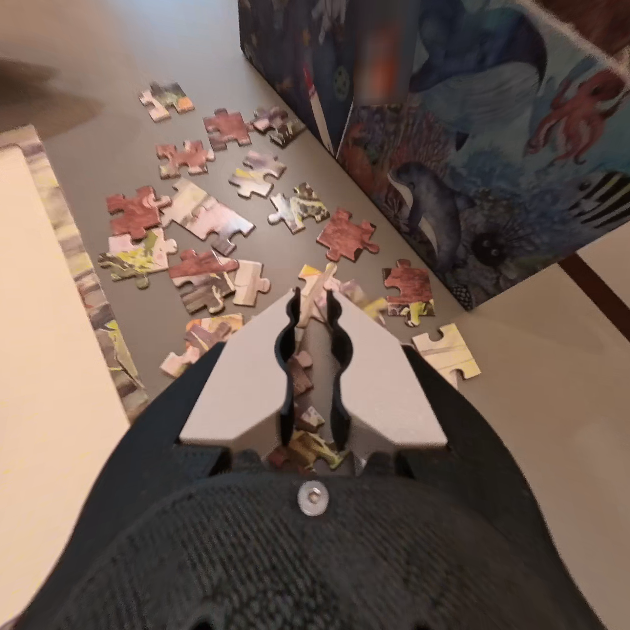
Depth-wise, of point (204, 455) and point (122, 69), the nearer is point (204, 455).
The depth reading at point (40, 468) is 13.2 centimetres.
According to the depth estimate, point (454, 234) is 15.7 centimetres from the camera.
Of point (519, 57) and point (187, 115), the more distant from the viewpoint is point (187, 115).
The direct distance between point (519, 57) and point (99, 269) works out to 23.5 centimetres.
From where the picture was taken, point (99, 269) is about 16.7 centimetres away.
